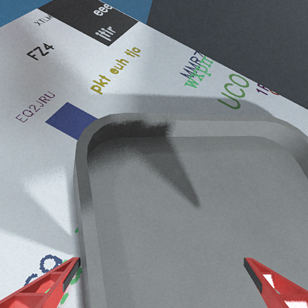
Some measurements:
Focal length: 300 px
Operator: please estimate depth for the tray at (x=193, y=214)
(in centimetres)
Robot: ~20.2 centimetres.
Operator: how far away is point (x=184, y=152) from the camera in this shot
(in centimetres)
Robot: ~23.4 centimetres.
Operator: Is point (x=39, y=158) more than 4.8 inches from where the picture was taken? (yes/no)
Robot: Yes.
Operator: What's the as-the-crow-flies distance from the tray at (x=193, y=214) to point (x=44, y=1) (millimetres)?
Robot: ~1949 millimetres.
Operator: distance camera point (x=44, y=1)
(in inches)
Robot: ~70.0 inches.
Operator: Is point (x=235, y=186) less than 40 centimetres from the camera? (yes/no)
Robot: Yes.
